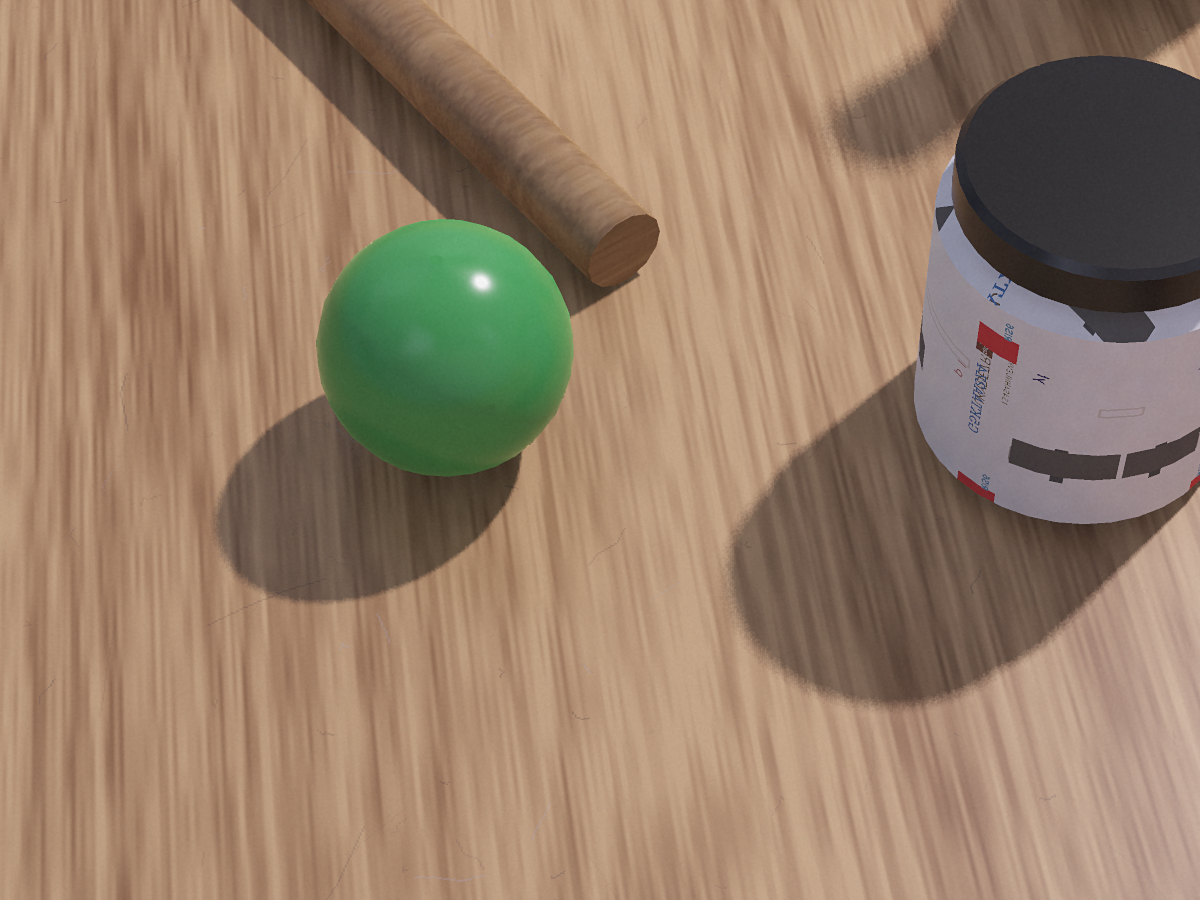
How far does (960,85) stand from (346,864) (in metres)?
0.314

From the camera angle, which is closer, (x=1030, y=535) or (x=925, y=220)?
(x=1030, y=535)

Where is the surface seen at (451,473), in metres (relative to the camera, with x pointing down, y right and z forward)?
(0.006, -0.038, 0.663)

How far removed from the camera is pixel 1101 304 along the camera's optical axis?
0.604 metres

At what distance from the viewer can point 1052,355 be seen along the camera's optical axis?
24.28 inches

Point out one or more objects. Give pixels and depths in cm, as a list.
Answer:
- ball (445, 347): 63.6 cm

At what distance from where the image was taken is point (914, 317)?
28.24 inches

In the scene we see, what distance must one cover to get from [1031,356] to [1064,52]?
0.636ft

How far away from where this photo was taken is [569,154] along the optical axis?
2.377ft

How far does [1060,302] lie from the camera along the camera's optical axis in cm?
60.7

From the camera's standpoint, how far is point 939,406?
66.5 centimetres

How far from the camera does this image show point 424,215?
74.6 cm

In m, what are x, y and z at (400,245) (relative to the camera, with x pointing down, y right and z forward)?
(-0.052, -0.050, 0.650)

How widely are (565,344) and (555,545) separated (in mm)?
53

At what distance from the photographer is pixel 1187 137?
24.51 inches

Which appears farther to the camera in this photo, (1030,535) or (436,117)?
(436,117)

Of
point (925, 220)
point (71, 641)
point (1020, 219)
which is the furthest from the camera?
point (925, 220)
